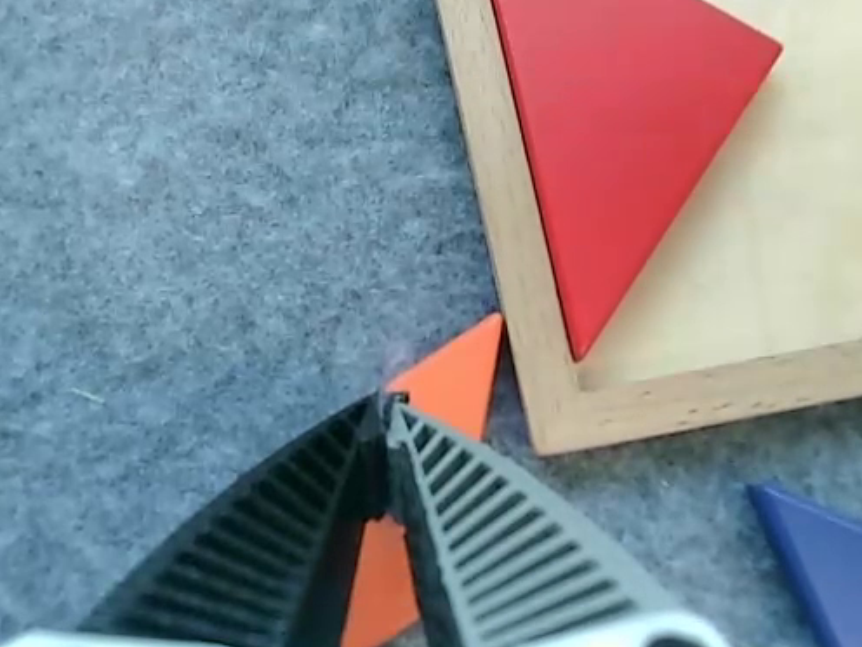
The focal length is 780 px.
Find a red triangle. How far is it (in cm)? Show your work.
Pixel: (635, 75)
Edges: (521, 121), (770, 65)
Size in the image = √((770 - 521)² + (121 - 65)²) = 255 px
Real size ≈ 4.5 cm
Depth = focal length · real size / size in the image = 780 · 4.5 / 255 = 13.8 cm
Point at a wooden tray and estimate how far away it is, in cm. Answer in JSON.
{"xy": [815, 270], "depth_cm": 14.1}
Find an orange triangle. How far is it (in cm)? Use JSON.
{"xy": [449, 386], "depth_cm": 13.5}
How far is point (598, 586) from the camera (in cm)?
8.4
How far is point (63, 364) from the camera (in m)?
0.15
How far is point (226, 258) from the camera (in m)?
0.15
